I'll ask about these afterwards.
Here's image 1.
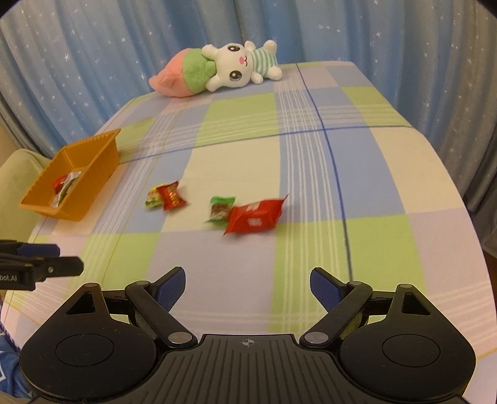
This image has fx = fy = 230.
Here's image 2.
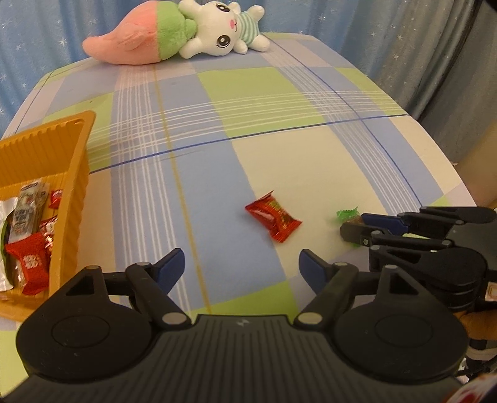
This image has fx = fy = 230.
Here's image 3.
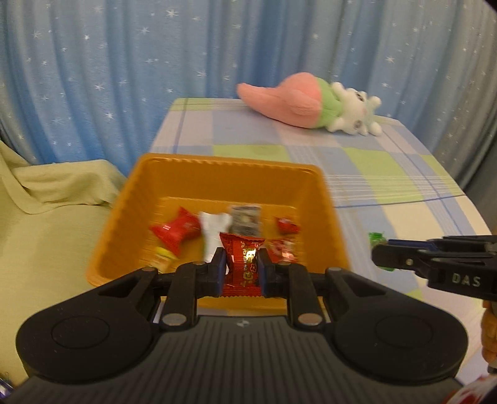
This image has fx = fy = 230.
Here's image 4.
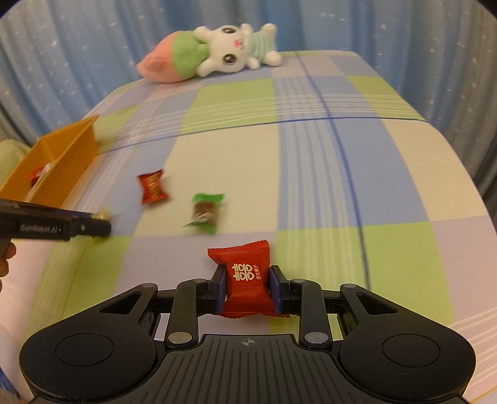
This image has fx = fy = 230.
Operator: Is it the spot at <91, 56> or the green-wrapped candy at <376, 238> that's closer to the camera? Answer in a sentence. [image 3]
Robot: In the depth comparison of the spot at <91, 56> and the green-wrapped candy at <376, 238>, the closer one is the green-wrapped candy at <376, 238>.
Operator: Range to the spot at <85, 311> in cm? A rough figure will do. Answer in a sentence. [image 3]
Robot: The estimated depth of the spot at <85, 311> from the camera is 5 centimeters.
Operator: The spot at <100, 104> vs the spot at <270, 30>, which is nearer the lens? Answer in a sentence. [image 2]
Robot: Checking the spot at <100, 104> against the spot at <270, 30>, the one with less depth is the spot at <100, 104>.
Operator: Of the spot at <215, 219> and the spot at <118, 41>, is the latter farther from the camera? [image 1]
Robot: yes
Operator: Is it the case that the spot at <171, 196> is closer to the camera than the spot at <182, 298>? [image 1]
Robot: no
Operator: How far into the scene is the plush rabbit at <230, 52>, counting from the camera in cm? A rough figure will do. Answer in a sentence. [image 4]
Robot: From where the picture was taken, the plush rabbit at <230, 52> is about 41 centimeters away.
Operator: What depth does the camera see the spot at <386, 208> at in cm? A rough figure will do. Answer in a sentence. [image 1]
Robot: From the lens, the spot at <386, 208> is about 23 centimeters away.
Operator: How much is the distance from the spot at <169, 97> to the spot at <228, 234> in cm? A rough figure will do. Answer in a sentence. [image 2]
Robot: The distance from the spot at <169, 97> to the spot at <228, 234> is 24 centimeters.
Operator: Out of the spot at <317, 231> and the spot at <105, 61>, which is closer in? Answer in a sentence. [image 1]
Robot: Of the spot at <317, 231> and the spot at <105, 61>, the lower depth value goes to the spot at <317, 231>.
